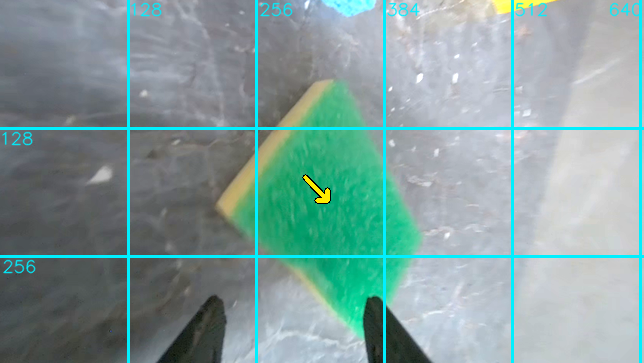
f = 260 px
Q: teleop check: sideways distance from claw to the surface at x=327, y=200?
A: 0.015 m to the right
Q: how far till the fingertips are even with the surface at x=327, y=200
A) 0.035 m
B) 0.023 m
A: A
